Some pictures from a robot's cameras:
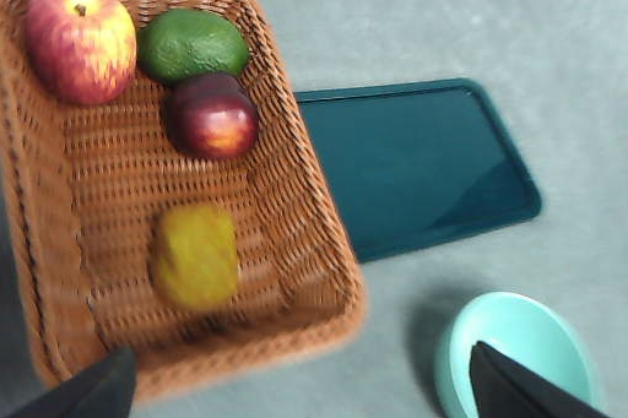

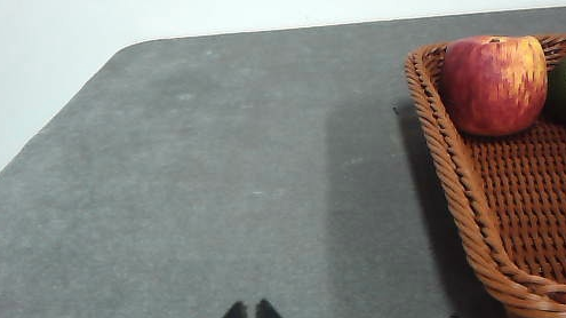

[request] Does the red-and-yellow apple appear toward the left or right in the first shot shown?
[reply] left
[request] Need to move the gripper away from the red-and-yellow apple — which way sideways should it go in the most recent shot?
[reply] left
